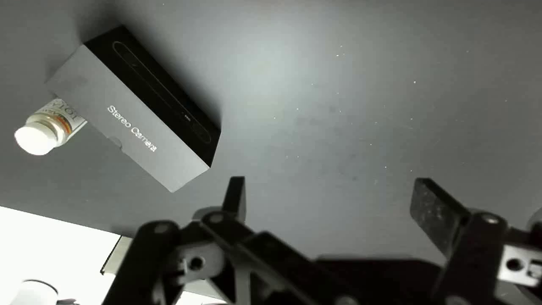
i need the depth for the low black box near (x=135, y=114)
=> The camera is 37.3 centimetres from the low black box near (x=135, y=114).
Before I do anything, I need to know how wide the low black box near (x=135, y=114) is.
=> About 12.2 centimetres.
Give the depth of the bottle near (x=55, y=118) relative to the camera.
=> Close to 40.3 centimetres.
